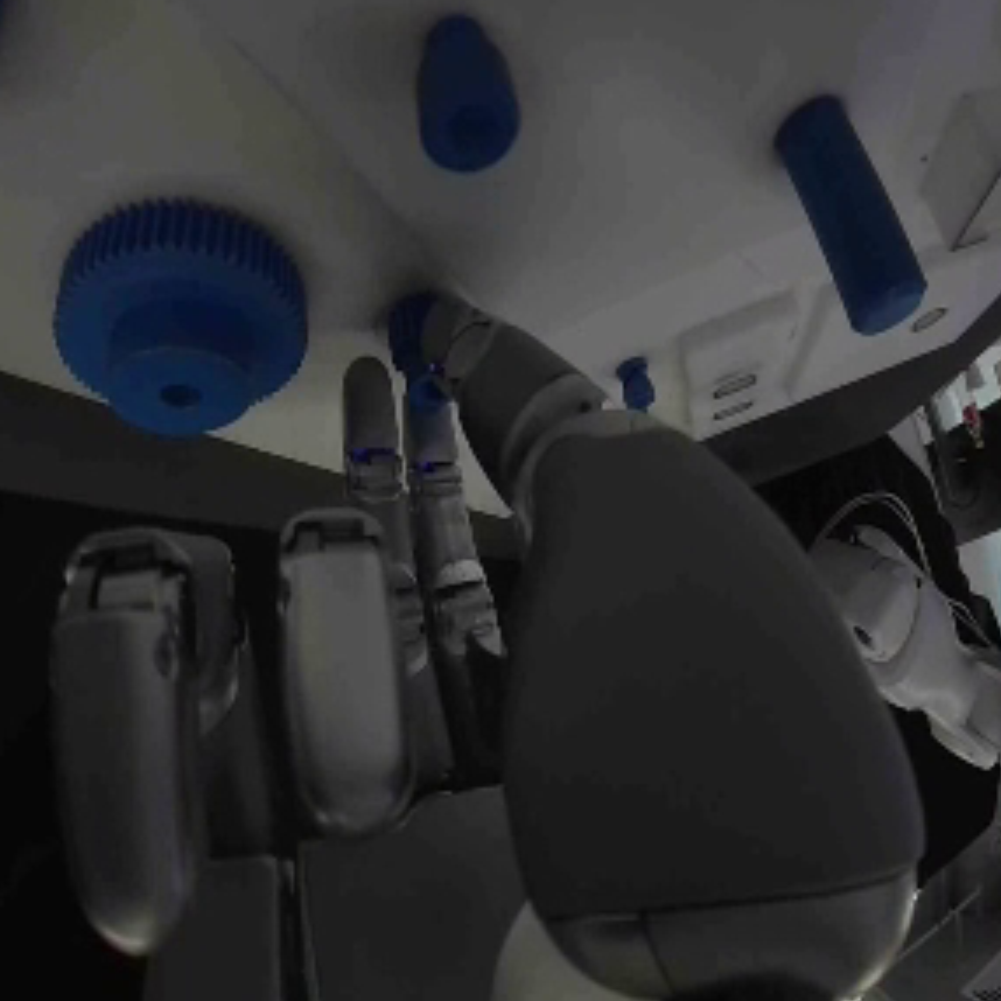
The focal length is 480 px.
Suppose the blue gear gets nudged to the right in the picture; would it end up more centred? yes
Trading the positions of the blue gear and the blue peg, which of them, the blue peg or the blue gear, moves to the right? the blue gear
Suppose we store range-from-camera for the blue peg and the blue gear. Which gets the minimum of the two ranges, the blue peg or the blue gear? the blue peg
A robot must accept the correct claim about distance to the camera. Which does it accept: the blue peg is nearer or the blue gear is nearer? the blue peg is nearer
